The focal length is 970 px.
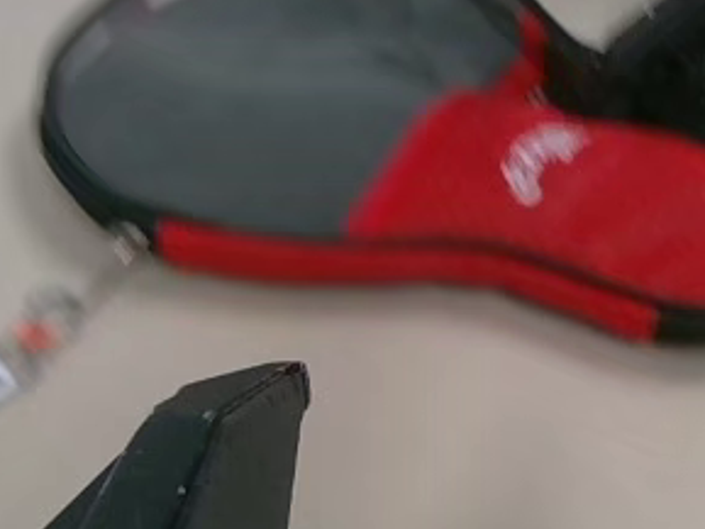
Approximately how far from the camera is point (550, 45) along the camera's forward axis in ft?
1.05

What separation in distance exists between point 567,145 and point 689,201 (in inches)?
1.67

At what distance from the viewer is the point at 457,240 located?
0.882 feet

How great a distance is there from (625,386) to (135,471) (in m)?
0.20

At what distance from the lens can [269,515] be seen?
3.47 inches

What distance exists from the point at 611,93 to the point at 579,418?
115 mm

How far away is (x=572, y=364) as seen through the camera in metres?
0.26

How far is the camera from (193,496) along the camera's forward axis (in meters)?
0.07

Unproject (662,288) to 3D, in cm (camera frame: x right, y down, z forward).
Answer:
(8.2, 0.6, 24.6)

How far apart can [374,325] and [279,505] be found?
0.18m

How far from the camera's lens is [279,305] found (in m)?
0.29

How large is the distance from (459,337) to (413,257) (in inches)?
1.03

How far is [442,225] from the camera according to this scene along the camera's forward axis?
0.27 m

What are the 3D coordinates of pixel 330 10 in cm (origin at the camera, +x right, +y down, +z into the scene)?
(-0.7, -9.2, 35.9)

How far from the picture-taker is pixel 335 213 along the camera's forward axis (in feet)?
0.92

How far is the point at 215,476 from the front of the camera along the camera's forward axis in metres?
0.07

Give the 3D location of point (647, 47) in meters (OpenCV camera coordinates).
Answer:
(0.093, -0.069, 0.296)
